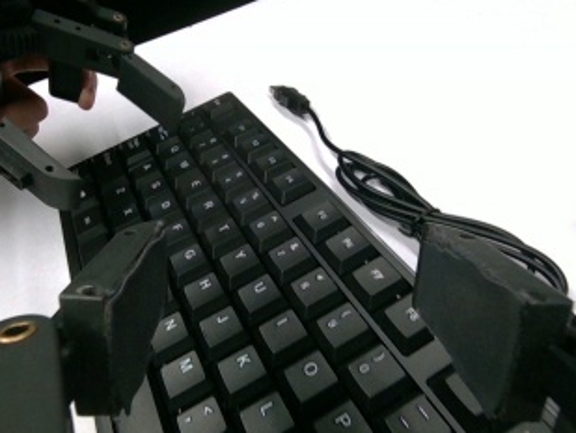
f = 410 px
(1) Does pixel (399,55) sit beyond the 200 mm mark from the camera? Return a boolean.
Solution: true
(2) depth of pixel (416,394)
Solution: 127 mm
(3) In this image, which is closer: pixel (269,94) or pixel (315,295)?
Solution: pixel (315,295)
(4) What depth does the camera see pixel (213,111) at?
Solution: 256 mm
